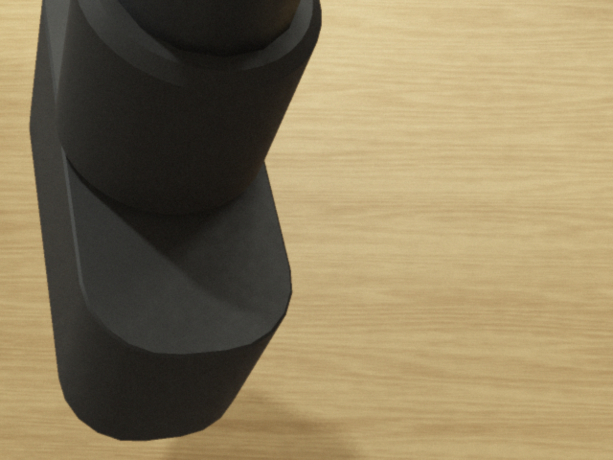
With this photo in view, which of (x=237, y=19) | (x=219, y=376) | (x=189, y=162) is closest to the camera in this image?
(x=237, y=19)

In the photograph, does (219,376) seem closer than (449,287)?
Yes

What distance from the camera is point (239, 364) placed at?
0.245 metres

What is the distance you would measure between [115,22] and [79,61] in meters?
0.018

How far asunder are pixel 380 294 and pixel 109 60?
284 mm

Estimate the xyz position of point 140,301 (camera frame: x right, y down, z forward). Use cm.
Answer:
(-3.8, 1.6, 23.5)

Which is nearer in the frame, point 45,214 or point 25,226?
point 45,214

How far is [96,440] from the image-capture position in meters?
0.464

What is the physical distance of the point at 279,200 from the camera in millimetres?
490

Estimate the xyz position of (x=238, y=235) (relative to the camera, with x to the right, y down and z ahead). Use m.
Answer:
(-0.017, 0.001, 0.251)

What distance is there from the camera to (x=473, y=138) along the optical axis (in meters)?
0.492

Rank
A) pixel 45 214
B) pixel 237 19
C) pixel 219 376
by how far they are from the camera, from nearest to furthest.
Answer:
pixel 237 19 → pixel 219 376 → pixel 45 214

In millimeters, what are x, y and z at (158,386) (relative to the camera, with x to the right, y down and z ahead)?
(-35, 37, 245)

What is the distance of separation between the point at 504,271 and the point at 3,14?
0.933 feet

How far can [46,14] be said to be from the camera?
0.269 meters

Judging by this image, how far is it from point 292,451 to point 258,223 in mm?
225

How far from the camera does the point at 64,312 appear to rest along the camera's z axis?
260 mm

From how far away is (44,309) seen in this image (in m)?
0.483

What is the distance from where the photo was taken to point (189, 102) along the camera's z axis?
0.209m

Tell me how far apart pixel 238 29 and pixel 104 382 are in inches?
3.81

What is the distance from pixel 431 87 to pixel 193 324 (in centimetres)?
29.3

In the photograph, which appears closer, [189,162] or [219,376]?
[189,162]

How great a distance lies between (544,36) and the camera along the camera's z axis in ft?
1.652
